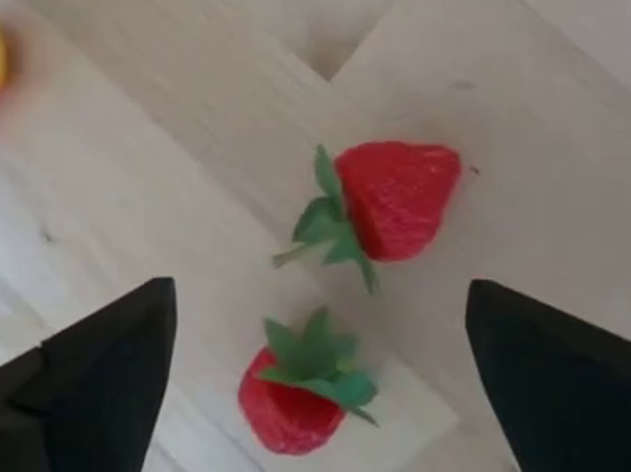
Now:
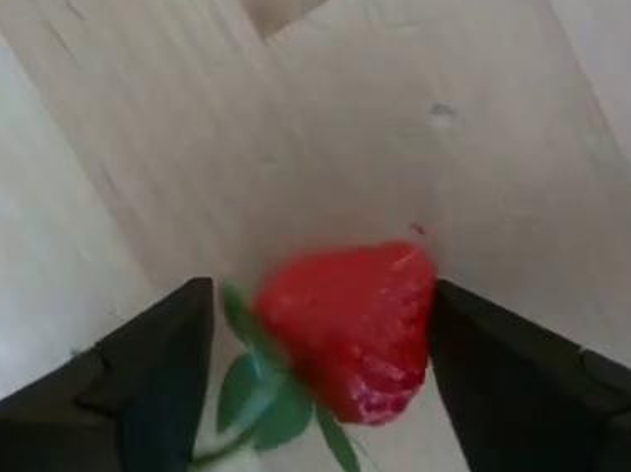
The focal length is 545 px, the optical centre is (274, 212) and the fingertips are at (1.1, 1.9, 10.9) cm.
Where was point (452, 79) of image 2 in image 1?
[462, 64]
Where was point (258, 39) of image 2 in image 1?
[325, 82]
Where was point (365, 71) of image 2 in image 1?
[400, 77]
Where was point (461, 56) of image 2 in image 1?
[461, 45]
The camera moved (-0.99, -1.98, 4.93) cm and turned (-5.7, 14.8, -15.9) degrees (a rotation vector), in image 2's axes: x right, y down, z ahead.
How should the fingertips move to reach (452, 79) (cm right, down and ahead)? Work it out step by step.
In image 1: (462, 64)
Lens distortion: small
Corrected for the turn = (462, 64) rotated by (5.7, -14.8, 15.9) degrees = (358, 53)
Shift in x = 358 - 452 = -94 px
Pixels from centre = 358 - 274 = 84 px
Depth = (focal length · move right - pixels from centre · move ahead) / shift = (545 · (-0.99) - 84 · 4.93) / (-94) = (-539.55 - 414.12) / (-94) = -953.67 / (-94) = 10.1 cm
Right of the camera = (x - centre x) · depth / focal length = (452 - 274) · 10.1 / 545 = 3.3 cm
Down from the camera = (y - centre y) · depth / focal length = (79 - 212) · 10.1 / 545 = -2.5 cm
From the fingertips = (right, down, depth) - fingertips = (3.3, -2.5, 10.1) - (1.1, 1.9, 10.9) = (2.2, -4.4, -0.8) cm
Between the fingers? no
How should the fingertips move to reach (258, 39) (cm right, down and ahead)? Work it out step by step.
In image 1: (325, 82)
Lens distortion: small
Corrected for the turn = (325, 82) rotated by (5.7, -14.8, 15.9) degrees = (227, 23)
Shift in x = 227 - 258 = -31 px
Pixels from centre = 227 - 274 = -47 px
Depth = (focal length · move right - pixels from centre · move ahead) / shift = (545 · (-0.99) - (-47) · 4.93) / (-31) = (-539.55 - (-231.71)) / (-31) = -307.84 / (-31) = 9.9 cm
Right of the camera = (x - centre x) · depth / focal length = (258 - 274) · 9.9 / 545 = -0.3 cm
Down from the camera = (y - centre y) · depth / focal length = (39 - 212) · 9.9 / 545 = -3.1 cm
From the fingertips = (right, down, depth) - fingertips = (-0.3, -3.1, 9.9) - (1.1, 1.9, 10.9) = (-1.4, -5.0, -1.0) cm
Between the fingers? no
